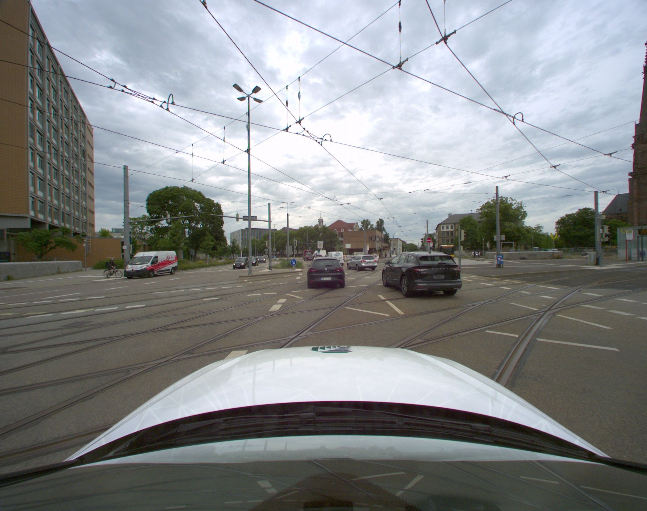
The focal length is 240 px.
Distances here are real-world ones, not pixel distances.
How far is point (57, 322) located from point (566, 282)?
61.1 ft

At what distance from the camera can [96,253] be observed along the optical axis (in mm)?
41074

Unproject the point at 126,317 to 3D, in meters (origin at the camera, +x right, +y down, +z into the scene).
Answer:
(-5.27, 1.62, 6.32)

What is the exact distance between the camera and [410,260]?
8.65 meters

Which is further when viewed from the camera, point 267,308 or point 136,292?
point 136,292

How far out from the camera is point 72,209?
5305 cm

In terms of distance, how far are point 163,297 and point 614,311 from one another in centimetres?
1386

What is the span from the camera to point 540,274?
51.9 ft

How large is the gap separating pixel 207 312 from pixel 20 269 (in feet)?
88.4

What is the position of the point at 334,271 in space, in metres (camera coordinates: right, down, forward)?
(0.26, 0.73, 10.40)

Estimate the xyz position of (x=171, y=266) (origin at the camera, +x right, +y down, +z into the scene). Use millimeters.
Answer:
(-16366, 1298, 25308)

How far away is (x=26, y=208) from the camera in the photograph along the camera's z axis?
110ft

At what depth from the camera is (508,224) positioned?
7983 cm

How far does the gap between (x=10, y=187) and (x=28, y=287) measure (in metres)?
30.1

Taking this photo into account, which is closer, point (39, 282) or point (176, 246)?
point (39, 282)

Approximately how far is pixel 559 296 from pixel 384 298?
18.9 feet

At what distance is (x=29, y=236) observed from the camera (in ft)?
107

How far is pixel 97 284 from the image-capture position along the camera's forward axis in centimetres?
1763

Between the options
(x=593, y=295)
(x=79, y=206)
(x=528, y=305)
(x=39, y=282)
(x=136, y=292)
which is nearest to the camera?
(x=528, y=305)

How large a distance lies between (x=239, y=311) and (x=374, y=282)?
8.06 m

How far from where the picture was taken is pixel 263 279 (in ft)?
52.4

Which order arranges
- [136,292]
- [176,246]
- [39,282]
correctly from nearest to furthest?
[136,292] → [39,282] → [176,246]
